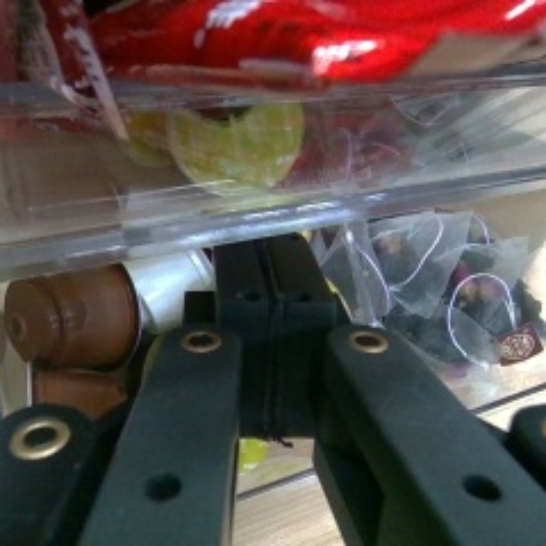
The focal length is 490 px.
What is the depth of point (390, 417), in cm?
6.1
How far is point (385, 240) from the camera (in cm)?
21.5
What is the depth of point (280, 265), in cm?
10.4
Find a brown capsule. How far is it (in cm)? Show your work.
Position in the image: (71, 310)
Opposite edges: (6, 333), (139, 312)
Size in pixels = √((139 - 6)² + (333 - 312)²) = 135 px
Actual size ≈ 4.6 cm
Depth = focal length · actual size / size in pixels = 490 · 4.6 / 135 = 16.7 cm
